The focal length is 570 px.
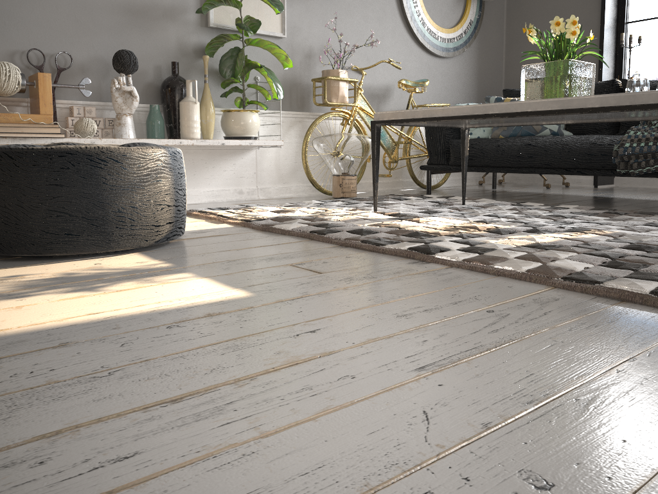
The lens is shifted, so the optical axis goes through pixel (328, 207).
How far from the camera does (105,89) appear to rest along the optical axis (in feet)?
10.4

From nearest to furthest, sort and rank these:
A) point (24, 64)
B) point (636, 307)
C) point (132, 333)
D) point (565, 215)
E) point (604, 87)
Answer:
point (132, 333) → point (636, 307) → point (565, 215) → point (24, 64) → point (604, 87)

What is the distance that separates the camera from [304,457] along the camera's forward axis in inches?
23.7

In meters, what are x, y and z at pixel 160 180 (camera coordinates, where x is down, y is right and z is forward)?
(-0.09, -0.55, 1.86)

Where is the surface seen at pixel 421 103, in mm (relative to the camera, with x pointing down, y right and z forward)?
(-890, 789, 4829)

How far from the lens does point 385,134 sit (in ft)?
14.2

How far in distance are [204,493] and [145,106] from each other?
3.05 meters

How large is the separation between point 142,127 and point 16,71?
2.55 ft

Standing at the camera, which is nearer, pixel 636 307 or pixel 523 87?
pixel 636 307

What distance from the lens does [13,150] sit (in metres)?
1.65

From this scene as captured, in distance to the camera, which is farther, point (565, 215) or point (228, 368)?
point (565, 215)

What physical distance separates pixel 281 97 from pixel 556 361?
2.87 meters

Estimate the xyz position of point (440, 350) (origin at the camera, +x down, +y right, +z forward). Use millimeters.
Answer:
(231, 181, 921)

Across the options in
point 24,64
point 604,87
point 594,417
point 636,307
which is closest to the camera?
point 594,417

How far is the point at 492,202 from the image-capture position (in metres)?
3.26

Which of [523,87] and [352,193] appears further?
[352,193]

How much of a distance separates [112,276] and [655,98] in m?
1.69

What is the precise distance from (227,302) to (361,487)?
72 centimetres

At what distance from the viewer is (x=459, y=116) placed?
235 cm

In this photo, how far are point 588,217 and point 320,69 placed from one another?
7.30 feet

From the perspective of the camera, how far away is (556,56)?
2372 millimetres

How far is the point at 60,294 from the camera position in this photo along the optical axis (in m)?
1.29

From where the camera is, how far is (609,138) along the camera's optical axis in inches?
127
